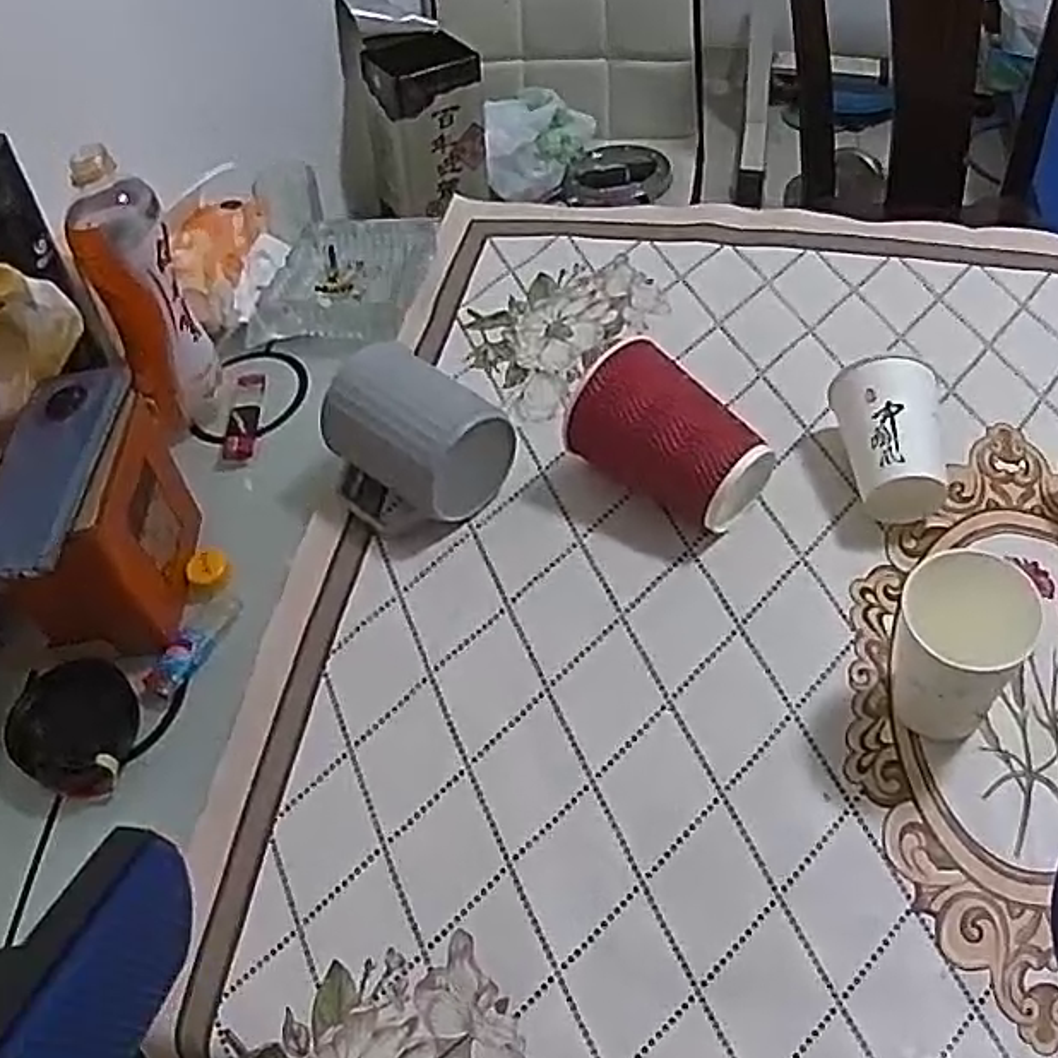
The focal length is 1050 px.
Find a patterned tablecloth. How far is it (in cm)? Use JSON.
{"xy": [606, 820], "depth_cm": 53.0}
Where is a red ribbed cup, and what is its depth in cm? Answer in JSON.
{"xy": [665, 437], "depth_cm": 61.3}
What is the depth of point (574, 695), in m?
0.579
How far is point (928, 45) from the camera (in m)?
1.268
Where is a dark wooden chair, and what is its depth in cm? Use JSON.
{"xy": [930, 33], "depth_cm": 125.9}
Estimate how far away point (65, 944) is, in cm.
8.4
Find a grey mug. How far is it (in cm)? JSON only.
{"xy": [418, 440], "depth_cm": 61.4}
